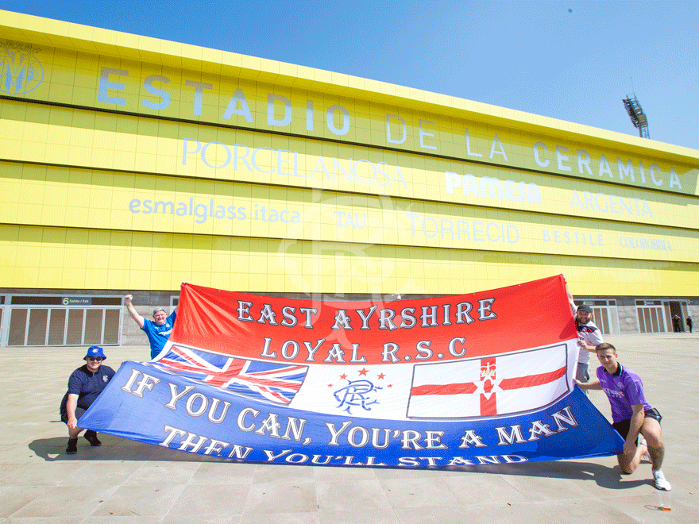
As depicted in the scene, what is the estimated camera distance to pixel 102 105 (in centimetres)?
2473

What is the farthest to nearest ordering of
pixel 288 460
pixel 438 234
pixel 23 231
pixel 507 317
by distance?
pixel 438 234
pixel 23 231
pixel 507 317
pixel 288 460

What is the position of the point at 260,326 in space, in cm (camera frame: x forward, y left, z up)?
(680, 149, -109)

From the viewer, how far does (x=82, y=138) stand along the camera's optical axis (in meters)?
24.2

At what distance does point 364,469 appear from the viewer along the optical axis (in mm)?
4757

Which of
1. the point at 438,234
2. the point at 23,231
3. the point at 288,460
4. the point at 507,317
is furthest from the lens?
the point at 438,234

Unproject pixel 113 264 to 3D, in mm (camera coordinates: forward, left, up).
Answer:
(24557, 14327, -166)

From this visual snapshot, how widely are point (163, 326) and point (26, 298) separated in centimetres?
2277

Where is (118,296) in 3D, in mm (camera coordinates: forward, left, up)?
(24838, 14198, -2124)

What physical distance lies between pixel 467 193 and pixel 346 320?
90.6ft

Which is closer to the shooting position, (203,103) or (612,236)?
(203,103)

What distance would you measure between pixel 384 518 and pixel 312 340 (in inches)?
129

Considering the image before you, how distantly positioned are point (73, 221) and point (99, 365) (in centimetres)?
2238

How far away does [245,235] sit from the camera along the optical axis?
26.4 metres

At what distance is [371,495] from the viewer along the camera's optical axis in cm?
405

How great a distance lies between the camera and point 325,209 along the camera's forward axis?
2818 cm

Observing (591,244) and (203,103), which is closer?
(203,103)

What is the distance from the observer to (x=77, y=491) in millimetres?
4088

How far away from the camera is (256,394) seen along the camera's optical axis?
5.56 meters

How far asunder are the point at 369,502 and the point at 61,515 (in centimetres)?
276

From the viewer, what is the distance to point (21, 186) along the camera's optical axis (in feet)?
76.2

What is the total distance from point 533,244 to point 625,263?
10.4 m
